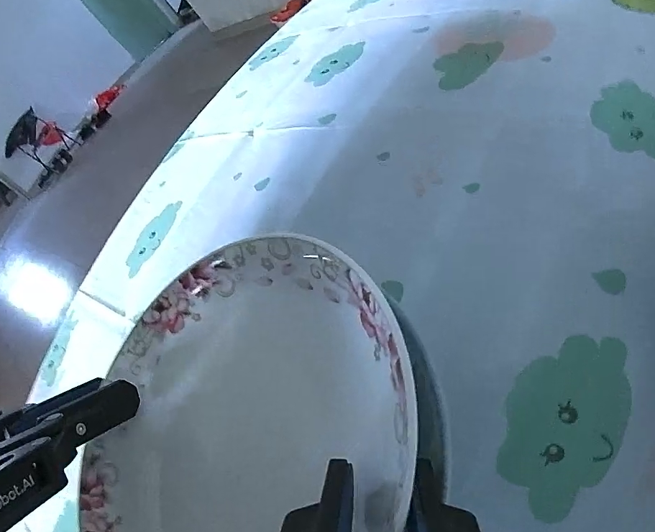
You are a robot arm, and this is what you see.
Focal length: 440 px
What's the distance from my viewpoint to the spot at pixel (x=254, y=447)? Use cm. Round it. Write numbers in words.
fourteen centimetres
What's the depth of the spot at pixel (x=563, y=261) in this frame? Use cm. Round it. Write numbers in words.
sixteen centimetres
What is the distance between the camera and the spot at pixel (x=93, y=113)? Use cm. Round it. Write numbers in words.
four hundred forty-five centimetres
